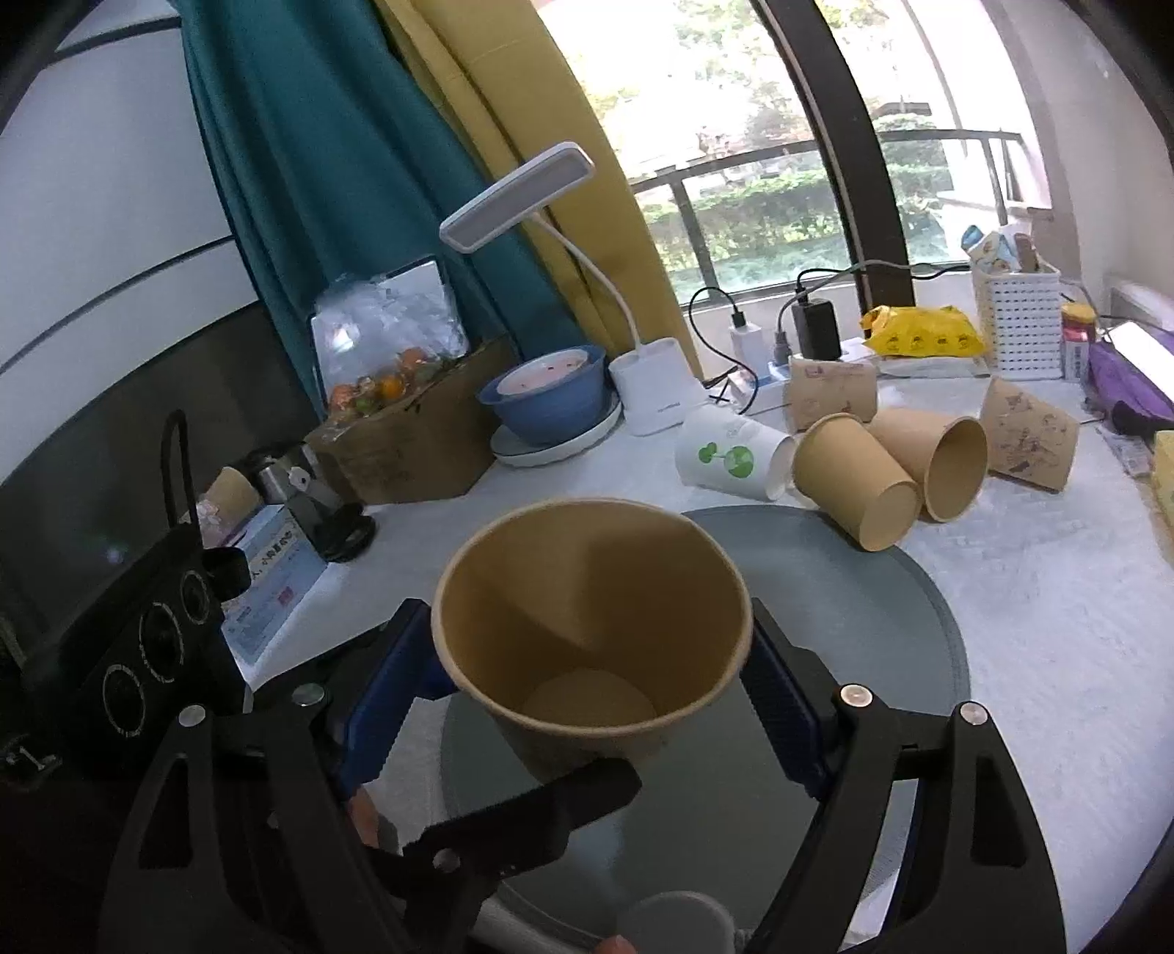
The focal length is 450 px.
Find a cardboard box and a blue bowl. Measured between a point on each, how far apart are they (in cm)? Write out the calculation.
Cardboard box: at (425, 448), depth ≈ 51.0 cm
Blue bowl: at (556, 395), depth ≈ 49.7 cm
Difference in the image plane ≈ 16.5 cm
Depth difference = 51.0 − 49.7 = 1.3 cm
Distance = √(difference in the image plane² + depth difference²) = √(16.5² + 1.3²) = 16.6 cm
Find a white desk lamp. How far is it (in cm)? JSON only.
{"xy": [658, 389], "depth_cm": 52.8}
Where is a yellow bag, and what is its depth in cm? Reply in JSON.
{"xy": [910, 332], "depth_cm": 36.3}
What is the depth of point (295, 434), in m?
0.61
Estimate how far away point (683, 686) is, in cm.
12.7
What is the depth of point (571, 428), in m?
0.54
